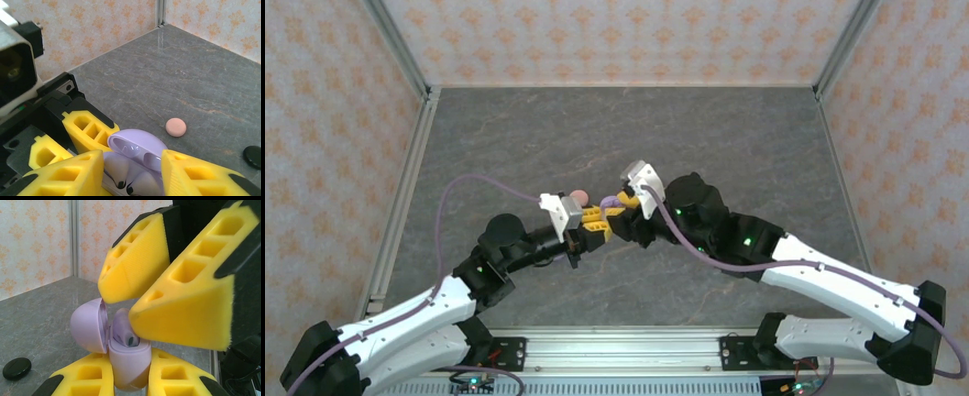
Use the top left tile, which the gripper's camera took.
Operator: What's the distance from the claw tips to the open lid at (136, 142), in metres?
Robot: The open lid at (136, 142) is 0.008 m away.
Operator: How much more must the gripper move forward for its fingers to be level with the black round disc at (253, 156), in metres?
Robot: 0.172 m along the approach axis.
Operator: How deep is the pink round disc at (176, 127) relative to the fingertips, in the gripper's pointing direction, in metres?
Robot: 0.248 m forward.
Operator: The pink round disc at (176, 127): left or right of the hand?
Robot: It's right for the pink round disc at (176, 127).
